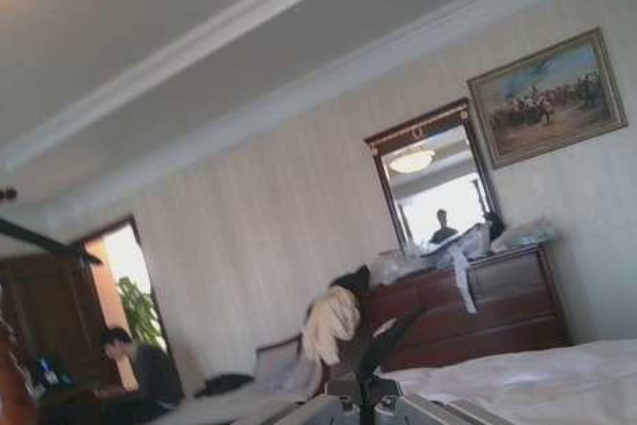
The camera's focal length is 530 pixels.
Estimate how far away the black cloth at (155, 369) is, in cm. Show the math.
Actual span ≈ 44.2 cm
Edges: (150, 345), (162, 402)
Span in the image = √((162 − 150)² + (402 − 345)²) = 58 px
Distance from the camera = focal length × actual span / span in the image = 530 × 44.2 / 58 = 403.9 cm
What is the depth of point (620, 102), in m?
3.14
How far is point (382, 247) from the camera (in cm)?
387.8
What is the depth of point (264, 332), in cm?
439.9
